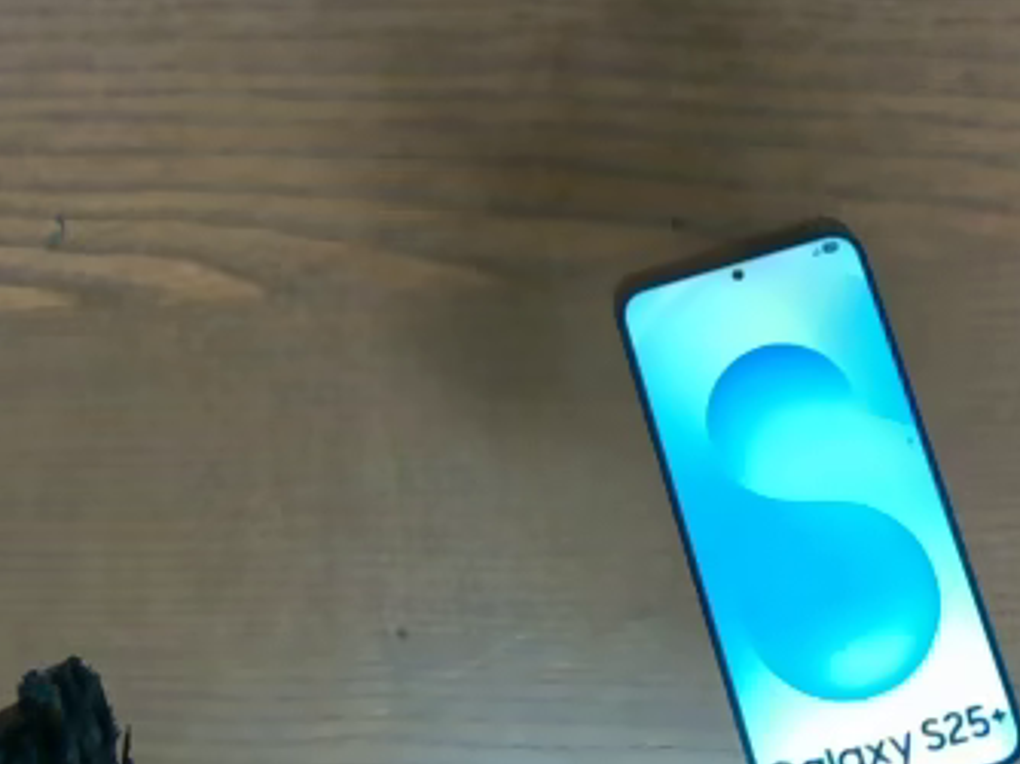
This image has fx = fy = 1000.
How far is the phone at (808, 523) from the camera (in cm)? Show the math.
Actual span: about 7.4 cm
Edges: (691, 558), (942, 484)
Apparent span = sqrt((942 - 691)^2 + (558 - 484)^2) = 262 px
Distance from the camera = focal length * actual span / apparent span = 1000 * 7.4 / 262 = 28.2 cm
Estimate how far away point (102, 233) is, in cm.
31.5
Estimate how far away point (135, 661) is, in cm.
29.4
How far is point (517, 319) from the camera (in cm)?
30.4
